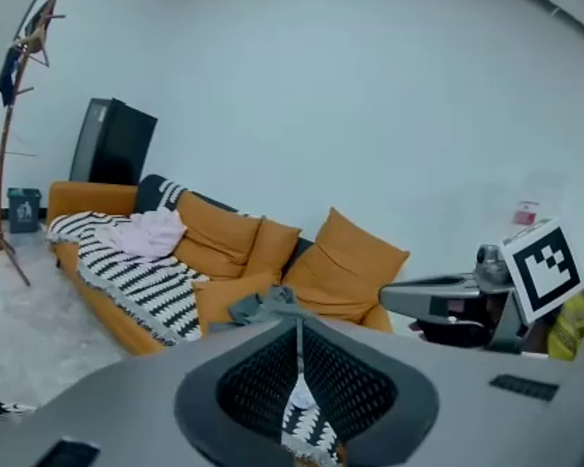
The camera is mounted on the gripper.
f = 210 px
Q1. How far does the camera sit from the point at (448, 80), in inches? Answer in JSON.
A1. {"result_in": 30.1}

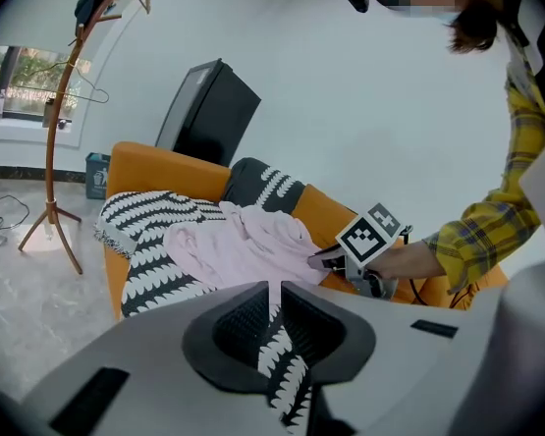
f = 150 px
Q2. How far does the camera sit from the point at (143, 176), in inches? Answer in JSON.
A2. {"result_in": 17.5}

